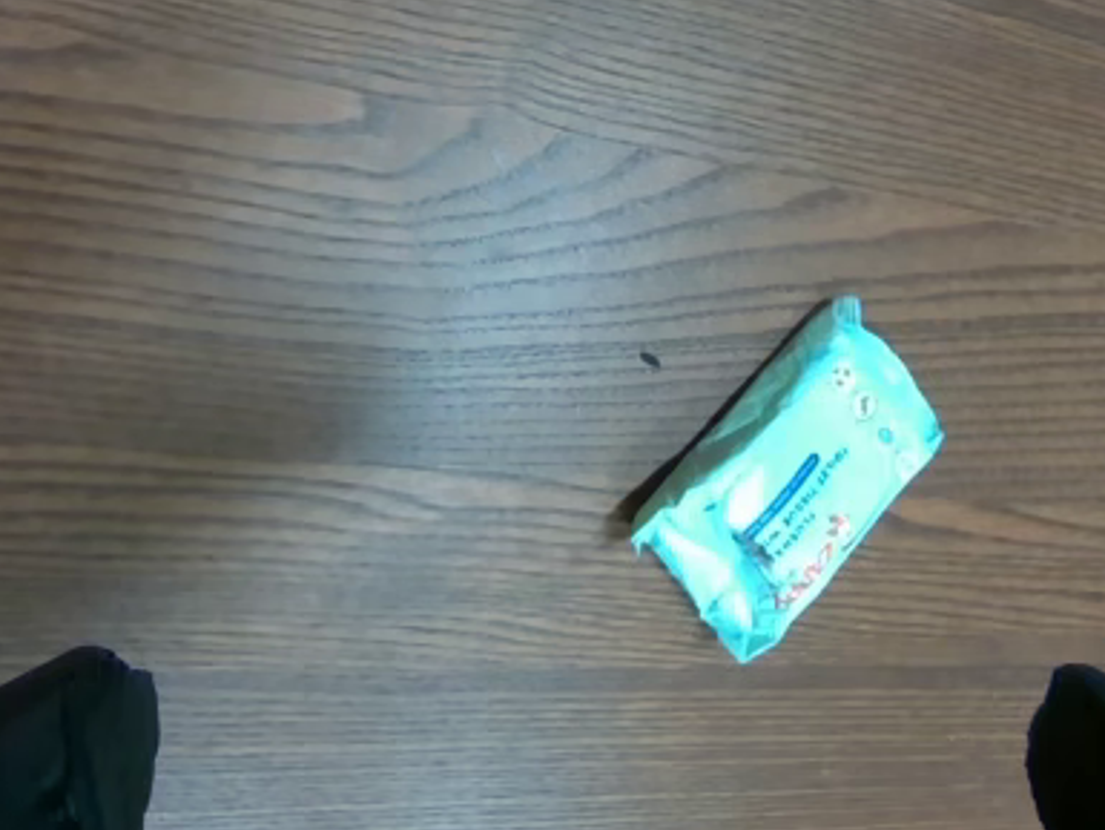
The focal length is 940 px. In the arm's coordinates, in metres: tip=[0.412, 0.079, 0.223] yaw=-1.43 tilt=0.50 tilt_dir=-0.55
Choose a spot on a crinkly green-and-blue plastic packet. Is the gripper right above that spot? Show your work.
Crinkly green-and-blue plastic packet: at (773, 498)
Where the gripper would land: (354, 425)
Gap right in the image ≈ 0.145 m
Gap up in the image ≈ -0.028 m
Image right, in the arm's axes = (cos(yaw), sin(yaw)) = (cos(-1.43), sin(-1.43)) = (0.140, -0.990)
Image up, in the arm's axes = (-sin(yaw), cos(yaw)) = (0.990, 0.140)
Move = gap right × image right + gap up × image up = 0.145 × (0.140, -0.990) + (-0.028) × (0.990, 0.140) = (-0.007, -0.147) m
Goal = tip + move = (0.412, 0.079) + (-0.007, -0.147) = (0.405, -0.068) m
Length of the move = √((-0.007)² + (-0.147)²) = 0.147 m
Lined up (within 0.02 m)? 0.147 ≥ 0.02, so no
